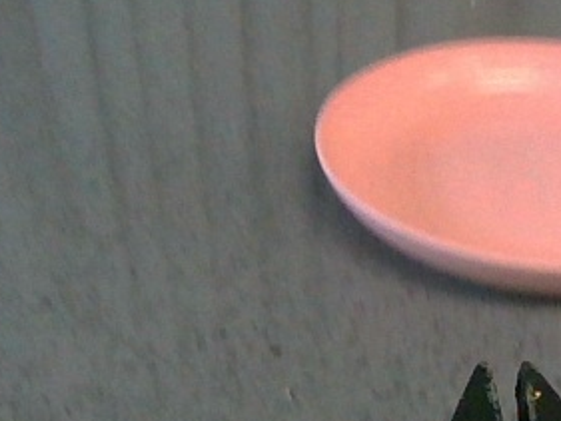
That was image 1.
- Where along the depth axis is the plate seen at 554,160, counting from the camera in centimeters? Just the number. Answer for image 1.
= 34.3
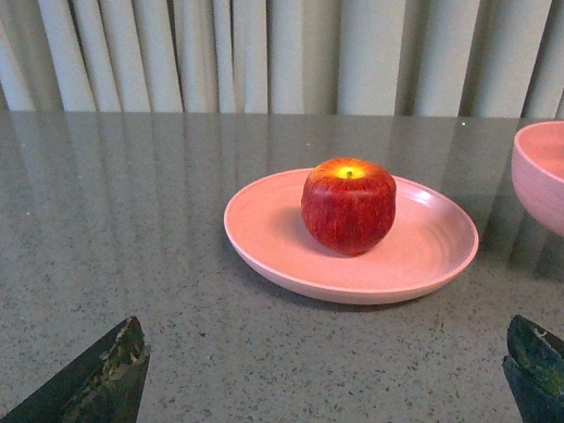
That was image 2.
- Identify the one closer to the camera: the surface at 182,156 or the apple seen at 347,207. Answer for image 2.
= apple seen at 347,207
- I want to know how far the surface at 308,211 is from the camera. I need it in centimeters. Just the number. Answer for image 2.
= 32.3
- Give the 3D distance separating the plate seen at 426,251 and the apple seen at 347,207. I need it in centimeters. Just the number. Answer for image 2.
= 8.4
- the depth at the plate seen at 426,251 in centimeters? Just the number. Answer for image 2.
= 33.9
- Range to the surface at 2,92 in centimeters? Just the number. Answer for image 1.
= 45.7
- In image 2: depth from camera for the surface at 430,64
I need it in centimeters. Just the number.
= 70.2
